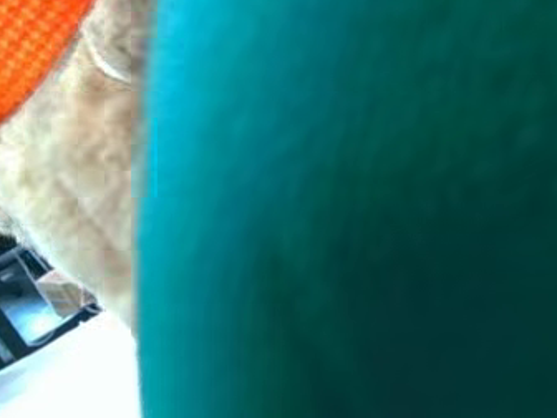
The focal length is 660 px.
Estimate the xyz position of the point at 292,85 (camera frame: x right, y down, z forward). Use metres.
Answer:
(0.001, -0.011, 0.062)

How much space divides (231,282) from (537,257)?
0.029 metres

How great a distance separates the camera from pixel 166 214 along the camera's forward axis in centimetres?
6.6

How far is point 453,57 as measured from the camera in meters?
0.059

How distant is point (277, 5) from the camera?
0.202 feet

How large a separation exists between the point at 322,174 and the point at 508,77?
18 millimetres

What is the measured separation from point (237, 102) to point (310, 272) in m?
0.018

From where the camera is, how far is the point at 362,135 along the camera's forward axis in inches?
2.41

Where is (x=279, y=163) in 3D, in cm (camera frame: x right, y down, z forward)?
(0.0, -0.4, 6.3)

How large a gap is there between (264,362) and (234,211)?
0.015m

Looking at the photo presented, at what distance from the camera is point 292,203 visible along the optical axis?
0.063 m

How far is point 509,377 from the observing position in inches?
2.43

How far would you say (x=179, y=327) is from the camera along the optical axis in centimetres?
6.7

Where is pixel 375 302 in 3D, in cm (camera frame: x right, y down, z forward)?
(0.9, 0.9, 6.3)

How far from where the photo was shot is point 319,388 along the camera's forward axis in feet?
0.211

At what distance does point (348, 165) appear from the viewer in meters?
0.062
